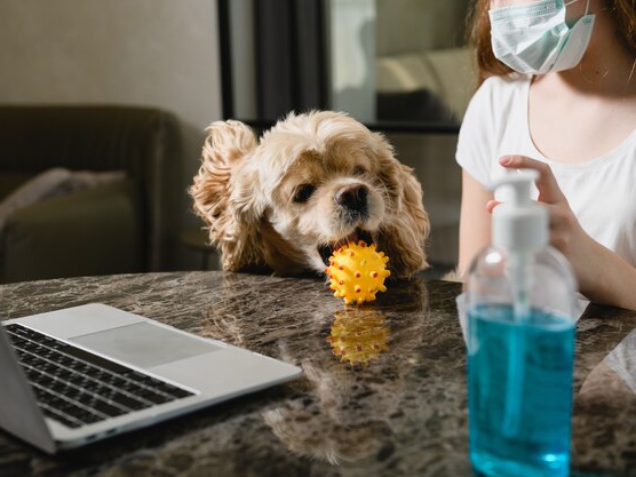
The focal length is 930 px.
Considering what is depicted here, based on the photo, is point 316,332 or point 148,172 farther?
point 148,172

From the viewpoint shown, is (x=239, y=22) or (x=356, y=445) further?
(x=239, y=22)

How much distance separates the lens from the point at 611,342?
40.0 inches

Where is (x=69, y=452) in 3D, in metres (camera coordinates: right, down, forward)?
(-0.21, 0.18, 0.77)

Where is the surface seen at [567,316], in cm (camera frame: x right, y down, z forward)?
(18, 6, 66)

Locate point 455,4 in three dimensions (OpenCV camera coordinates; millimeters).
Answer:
(447, -760, 3003)

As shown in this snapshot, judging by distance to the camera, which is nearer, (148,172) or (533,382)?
(533,382)

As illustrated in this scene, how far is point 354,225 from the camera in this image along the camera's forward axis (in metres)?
1.31

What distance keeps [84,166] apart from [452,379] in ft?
10.7

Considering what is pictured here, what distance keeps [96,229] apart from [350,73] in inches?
43.2

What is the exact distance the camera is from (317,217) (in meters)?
1.33

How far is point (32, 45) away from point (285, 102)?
4.78ft

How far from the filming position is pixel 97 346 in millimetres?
1012

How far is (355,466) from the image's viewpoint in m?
0.73

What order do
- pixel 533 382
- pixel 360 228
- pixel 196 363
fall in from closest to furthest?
1. pixel 533 382
2. pixel 196 363
3. pixel 360 228

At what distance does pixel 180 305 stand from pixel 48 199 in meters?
2.45

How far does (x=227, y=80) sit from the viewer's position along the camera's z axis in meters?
3.57

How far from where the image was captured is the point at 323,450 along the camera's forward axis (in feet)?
2.51

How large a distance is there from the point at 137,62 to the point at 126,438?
341 cm

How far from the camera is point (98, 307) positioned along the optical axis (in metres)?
1.21

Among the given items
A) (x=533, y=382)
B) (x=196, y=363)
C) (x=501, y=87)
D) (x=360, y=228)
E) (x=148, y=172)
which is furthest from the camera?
(x=148, y=172)

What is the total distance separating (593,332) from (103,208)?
8.77 ft

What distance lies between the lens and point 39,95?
171 inches
